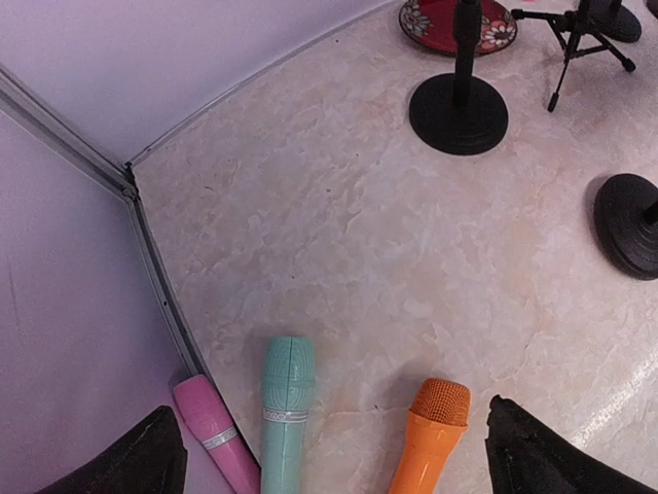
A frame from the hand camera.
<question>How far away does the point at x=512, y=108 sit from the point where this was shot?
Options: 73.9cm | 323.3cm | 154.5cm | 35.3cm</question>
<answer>35.3cm</answer>
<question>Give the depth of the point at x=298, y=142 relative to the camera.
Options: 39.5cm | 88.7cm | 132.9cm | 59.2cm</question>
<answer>39.5cm</answer>
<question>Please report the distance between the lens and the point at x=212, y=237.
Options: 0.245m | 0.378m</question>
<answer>0.378m</answer>
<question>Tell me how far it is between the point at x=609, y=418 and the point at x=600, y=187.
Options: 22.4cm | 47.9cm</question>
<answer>22.4cm</answer>
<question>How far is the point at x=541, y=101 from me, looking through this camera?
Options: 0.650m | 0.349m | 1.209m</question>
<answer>0.349m</answer>
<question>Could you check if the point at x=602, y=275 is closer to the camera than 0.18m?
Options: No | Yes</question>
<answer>No</answer>
